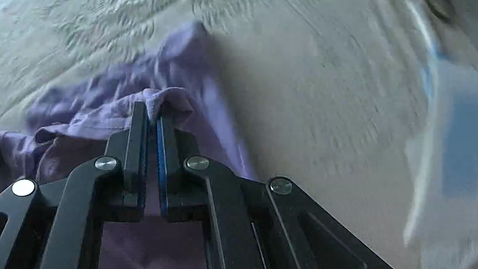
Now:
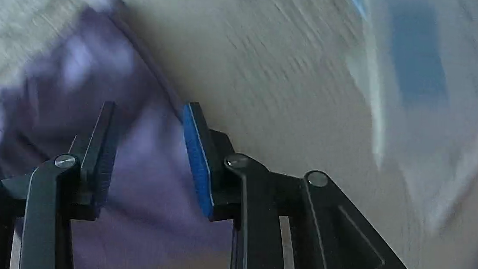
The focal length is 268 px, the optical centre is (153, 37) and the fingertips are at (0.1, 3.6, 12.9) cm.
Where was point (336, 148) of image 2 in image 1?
[377, 220]
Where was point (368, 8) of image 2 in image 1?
[435, 92]
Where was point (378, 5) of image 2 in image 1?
[444, 91]
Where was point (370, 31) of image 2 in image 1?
[433, 117]
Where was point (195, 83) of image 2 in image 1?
[265, 132]
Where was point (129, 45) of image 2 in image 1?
[205, 75]
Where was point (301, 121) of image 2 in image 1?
[354, 189]
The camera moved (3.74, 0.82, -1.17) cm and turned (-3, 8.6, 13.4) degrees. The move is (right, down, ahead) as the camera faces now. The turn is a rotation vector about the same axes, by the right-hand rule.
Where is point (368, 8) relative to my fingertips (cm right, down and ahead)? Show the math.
Same point in image 1: (435, 92)
Lens distortion: too large to triangulate
Depth ≈ 16.4 cm
Right of the camera ≈ 17.5 cm
Down from the camera ≈ -2.3 cm
From the fingertips = (right, down, depth) − fingertips = (17.5, -2.3, 16.4) − (0.1, 3.6, 12.9) = (17.4, -5.9, 3.5) cm
Would the fingertips close on that exact spot? no
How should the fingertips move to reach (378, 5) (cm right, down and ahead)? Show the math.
Same point in image 1: (444, 91)
Lens distortion: too large to triangulate
Depth ≈ 16.1 cm
Right of the camera ≈ 18.6 cm
Down from the camera ≈ -2.6 cm
From the fingertips = (right, down, depth) − fingertips = (18.6, -2.6, 16.1) − (0.1, 3.6, 12.9) = (18.5, -6.2, 3.2) cm
Would the fingertips close on that exact spot? no
